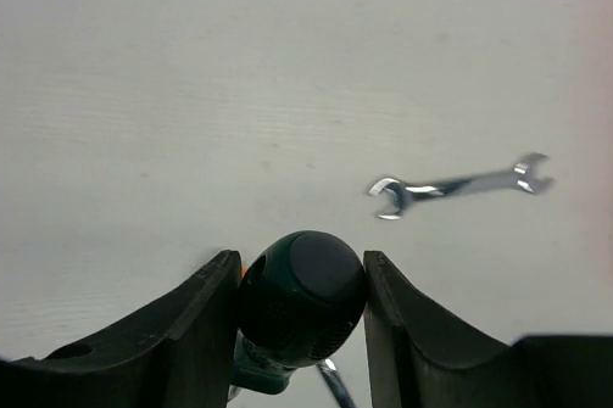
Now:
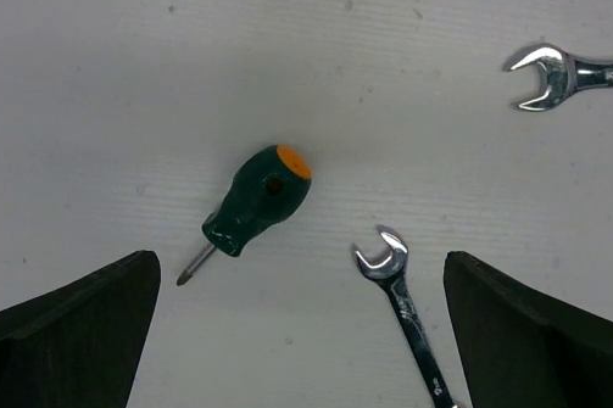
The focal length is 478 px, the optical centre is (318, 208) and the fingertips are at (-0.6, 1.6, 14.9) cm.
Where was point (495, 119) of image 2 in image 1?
[364, 226]
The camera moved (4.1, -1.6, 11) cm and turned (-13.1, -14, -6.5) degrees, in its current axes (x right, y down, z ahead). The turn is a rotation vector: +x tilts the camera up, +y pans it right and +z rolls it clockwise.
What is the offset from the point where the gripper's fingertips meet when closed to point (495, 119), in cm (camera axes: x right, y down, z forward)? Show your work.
Same point in image 1: (364, 226)
Lens distortion: small
Without the rotation = (364, 226) rotated by (13.1, 14, 6.5) degrees = (493, 126)
Shift in y = 126 - 119 = 7 px, too small to triangulate
Estimated depth ≈ 23.9 cm
Right of the camera = (x - centre x) · depth / focal length = (495 - 318) · 23.9 / 478 = 8.8 cm
Down from the camera = (y - centre y) · depth / focal length = (119 - 208) · 23.9 / 478 = -4.5 cm
Offset = (right, down, depth) - fingertips = (8.8, -4.5, 23.9) - (-0.6, 1.6, 14.9) = (9.4, -6.1, 9.0) cm
Would closing now pinch that exact spot? no
